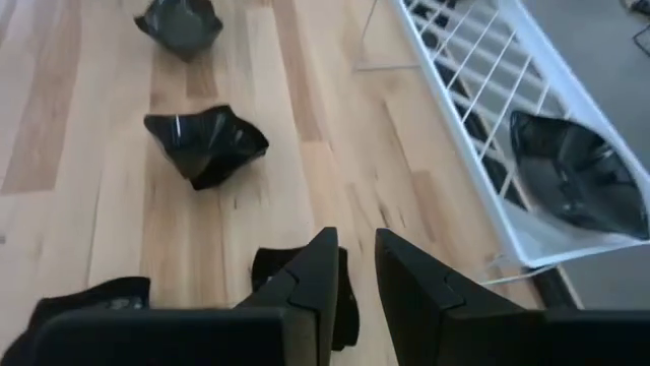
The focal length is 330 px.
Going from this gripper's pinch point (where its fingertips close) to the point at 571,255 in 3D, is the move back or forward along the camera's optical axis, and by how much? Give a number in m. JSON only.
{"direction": "forward", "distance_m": 0.114}

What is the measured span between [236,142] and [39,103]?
25.0 cm

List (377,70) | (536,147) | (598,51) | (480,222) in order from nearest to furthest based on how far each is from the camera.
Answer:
1. (536,147)
2. (480,222)
3. (377,70)
4. (598,51)

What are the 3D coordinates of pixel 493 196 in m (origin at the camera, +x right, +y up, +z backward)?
(0.112, -0.008, -0.218)

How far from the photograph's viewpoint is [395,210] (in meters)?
0.385

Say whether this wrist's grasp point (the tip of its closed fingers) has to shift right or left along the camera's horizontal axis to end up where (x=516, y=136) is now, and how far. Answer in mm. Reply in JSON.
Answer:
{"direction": "right", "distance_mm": 130}

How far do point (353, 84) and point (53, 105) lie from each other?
37.7 centimetres

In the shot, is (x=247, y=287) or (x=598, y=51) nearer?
(x=247, y=287)

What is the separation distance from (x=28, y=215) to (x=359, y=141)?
0.363 meters

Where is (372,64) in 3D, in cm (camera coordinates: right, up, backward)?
(7.0, 18.1, -49.7)

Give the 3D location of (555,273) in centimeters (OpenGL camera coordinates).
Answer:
(24.6, -9.6, -34.9)

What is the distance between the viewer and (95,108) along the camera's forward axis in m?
0.393

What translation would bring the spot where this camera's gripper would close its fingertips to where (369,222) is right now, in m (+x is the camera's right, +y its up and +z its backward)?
(0.039, -0.024, -0.264)

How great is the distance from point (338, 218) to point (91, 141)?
0.294 metres

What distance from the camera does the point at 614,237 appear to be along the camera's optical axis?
9.53 inches

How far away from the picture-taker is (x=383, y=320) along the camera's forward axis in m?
0.325

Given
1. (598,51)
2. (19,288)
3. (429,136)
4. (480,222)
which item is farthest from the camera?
(598,51)

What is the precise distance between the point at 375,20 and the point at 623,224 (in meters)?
0.456

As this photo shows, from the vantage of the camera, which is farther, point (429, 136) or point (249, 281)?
point (429, 136)

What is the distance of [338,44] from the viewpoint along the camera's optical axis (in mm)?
509

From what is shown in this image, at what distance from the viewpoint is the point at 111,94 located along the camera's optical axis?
1.333 feet

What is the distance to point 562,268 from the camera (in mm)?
349

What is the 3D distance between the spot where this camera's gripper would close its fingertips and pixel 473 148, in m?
0.171

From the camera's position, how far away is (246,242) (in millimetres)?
343

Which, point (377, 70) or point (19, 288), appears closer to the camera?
point (19, 288)

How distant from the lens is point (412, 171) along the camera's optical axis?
1.360 feet

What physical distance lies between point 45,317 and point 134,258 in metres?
0.078
